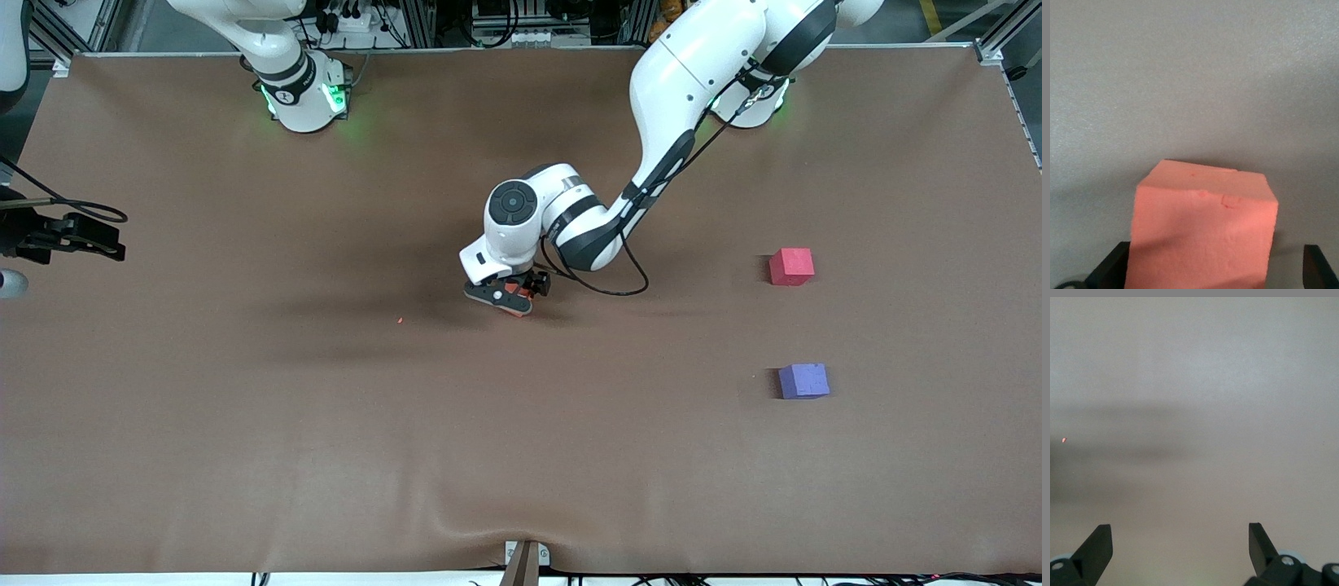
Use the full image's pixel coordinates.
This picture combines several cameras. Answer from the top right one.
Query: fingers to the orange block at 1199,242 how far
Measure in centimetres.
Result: 5.3
